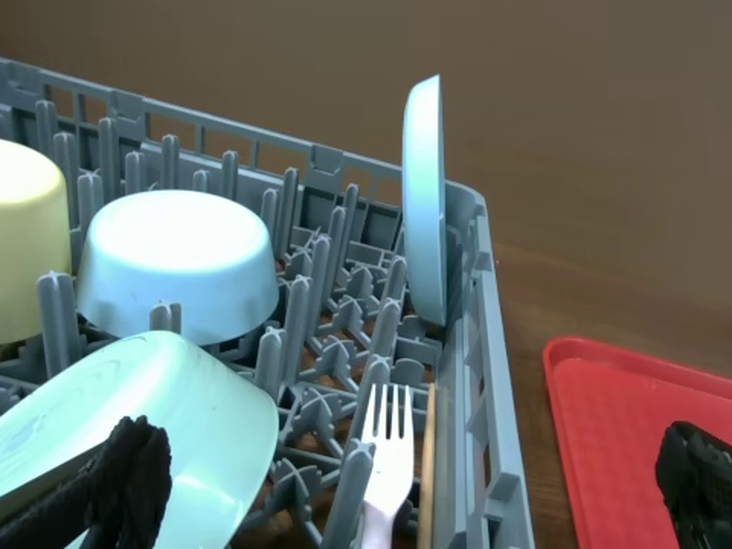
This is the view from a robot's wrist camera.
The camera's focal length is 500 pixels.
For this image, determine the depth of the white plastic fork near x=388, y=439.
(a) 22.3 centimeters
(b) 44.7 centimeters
a
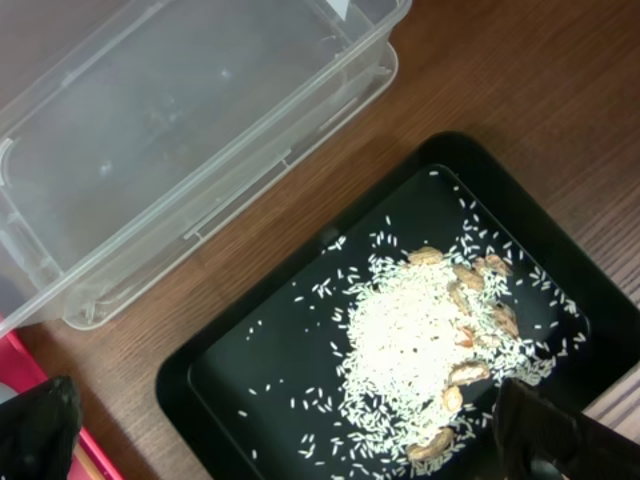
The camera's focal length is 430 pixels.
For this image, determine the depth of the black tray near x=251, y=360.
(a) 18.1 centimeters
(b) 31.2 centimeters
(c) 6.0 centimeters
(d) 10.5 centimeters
b
